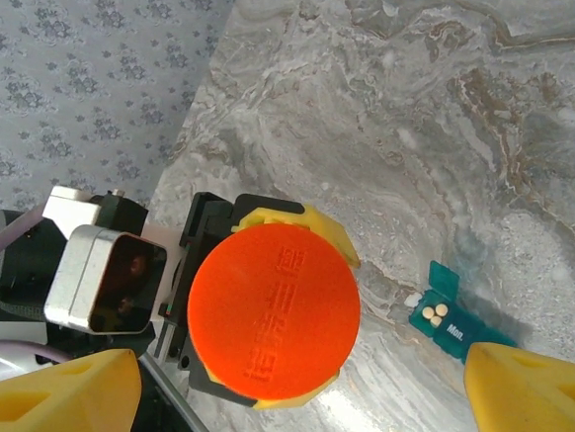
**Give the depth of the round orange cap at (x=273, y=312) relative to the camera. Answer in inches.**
4.3 inches

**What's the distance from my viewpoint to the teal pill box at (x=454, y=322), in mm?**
335 millimeters

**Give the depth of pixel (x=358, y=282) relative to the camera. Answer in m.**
0.429 meters

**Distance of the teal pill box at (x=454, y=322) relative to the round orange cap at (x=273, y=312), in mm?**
281 millimeters

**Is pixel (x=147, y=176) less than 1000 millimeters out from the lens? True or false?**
True

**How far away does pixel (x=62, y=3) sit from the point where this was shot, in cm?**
58.5 centimeters

